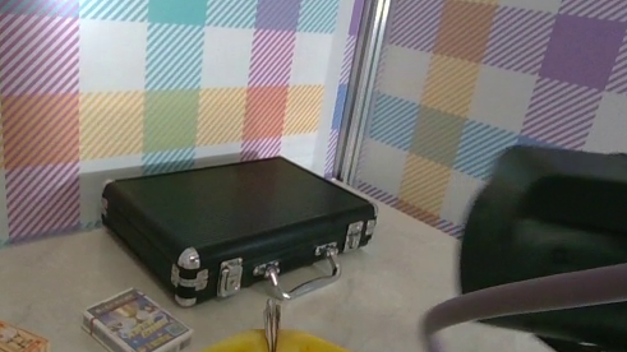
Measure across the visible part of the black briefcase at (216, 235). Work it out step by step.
Actual size ≈ 31.2 cm
Edge pixels: (129, 247), (376, 216)
Size in pixels = √((376 − 129)² + (247 − 216)²) = 249 px
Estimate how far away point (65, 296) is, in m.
0.499
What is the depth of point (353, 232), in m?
0.637
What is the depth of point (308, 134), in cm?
90.5
